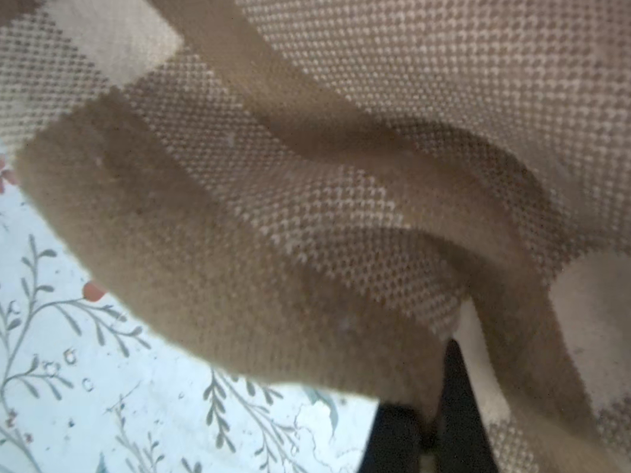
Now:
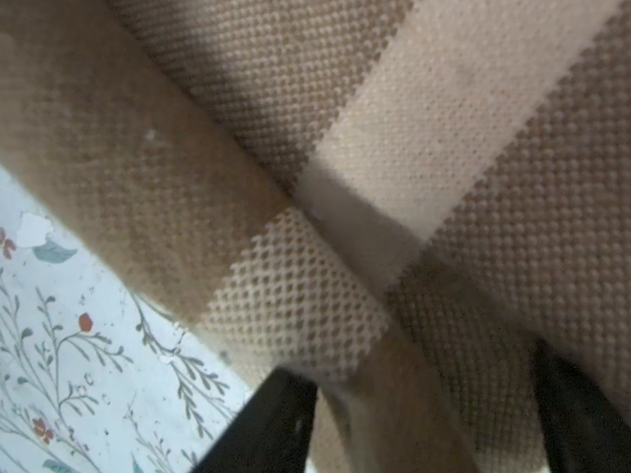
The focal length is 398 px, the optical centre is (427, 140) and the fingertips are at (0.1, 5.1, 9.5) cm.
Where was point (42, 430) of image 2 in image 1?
out of view
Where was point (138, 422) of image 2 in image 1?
[128, 418]
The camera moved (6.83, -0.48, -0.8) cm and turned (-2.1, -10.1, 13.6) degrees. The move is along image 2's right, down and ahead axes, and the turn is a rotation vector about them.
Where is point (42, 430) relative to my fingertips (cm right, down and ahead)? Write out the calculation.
Match in image 1: out of view, so can't triangulate
Depth ≈ 20.9 cm
Right of the camera ≈ -20.3 cm
Down from the camera ≈ 14.3 cm
From the fingertips = (right, down, depth) - fingertips = (-20.3, 14.3, 20.9) - (0.1, 5.1, 9.5) = (-20.4, 9.2, 11.4) cm
Between the fingers? no
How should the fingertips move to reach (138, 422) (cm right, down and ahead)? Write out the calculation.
Match in image 1: (128, 418)
Lens distortion: small
With the camera's turn undone = (128, 418) rotated by (2.1, 10.1, -13.6) degrees = (292, 420)
Parallax in x = 292 - 138 = 154 px
Pixels from centre = 292 - 427 = -135 px
Depth = (focal length · move right - pixels from centre · move ahead) / parallax = (398 · 6.83 - (-135) · (-0.8)) / 154 = (2718.34 - 108) / 154 = 2610.34 / 154 = 17.0 cm
Right of the camera ≈ -12.4 cm
Down from the camera ≈ 11.3 cm
From the fingertips = (right, down, depth) - fingertips = (-12.4, 11.3, 17.0) - (0.1, 5.1, 9.5) = (-12.5, 6.2, 7.5) cm
Between the fingers? no
